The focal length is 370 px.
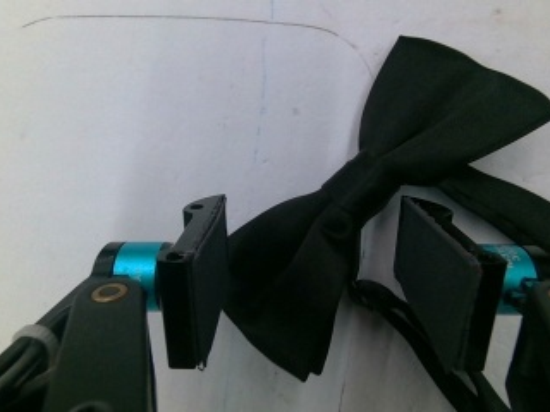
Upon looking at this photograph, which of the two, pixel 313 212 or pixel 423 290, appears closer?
pixel 423 290

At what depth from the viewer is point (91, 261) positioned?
129 millimetres

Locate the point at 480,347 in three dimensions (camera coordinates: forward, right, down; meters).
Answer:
(0.067, 0.038, 0.026)

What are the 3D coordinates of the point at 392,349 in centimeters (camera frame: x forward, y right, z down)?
(11.0, 3.5, 4.3)

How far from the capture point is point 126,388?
0.047 metres

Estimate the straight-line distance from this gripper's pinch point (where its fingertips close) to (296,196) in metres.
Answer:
0.012

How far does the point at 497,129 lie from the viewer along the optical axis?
3.61 inches

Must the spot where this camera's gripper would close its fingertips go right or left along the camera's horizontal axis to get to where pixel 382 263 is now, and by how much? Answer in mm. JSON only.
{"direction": "right", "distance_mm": 22}

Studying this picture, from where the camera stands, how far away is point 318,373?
0.094 m

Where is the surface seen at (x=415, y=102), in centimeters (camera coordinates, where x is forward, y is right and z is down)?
(9.9, 3.7, -2.8)

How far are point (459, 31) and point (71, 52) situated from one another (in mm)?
132

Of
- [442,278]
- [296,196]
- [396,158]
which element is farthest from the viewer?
[296,196]

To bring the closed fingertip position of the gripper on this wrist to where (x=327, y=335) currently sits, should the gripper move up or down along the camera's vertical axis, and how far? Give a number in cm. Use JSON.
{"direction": "down", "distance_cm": 2.6}

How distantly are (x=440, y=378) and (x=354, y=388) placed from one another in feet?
0.087

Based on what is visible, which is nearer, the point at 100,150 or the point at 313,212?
the point at 313,212

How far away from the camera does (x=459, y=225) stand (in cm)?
10.3

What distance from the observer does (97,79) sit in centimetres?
13.3

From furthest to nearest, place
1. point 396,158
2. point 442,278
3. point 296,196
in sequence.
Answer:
point 296,196 > point 396,158 > point 442,278

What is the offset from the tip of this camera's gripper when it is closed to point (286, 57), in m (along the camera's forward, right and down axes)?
(0.007, -0.007, -0.056)

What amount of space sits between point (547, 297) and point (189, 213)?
72 millimetres

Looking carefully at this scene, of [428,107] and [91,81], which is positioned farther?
[91,81]

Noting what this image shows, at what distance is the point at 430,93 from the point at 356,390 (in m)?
0.088

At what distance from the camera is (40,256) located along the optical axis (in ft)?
0.437

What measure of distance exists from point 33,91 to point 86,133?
28 mm

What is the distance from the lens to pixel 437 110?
3.82 inches

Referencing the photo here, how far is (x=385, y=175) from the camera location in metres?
0.096

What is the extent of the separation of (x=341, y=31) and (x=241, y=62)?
0.110 ft
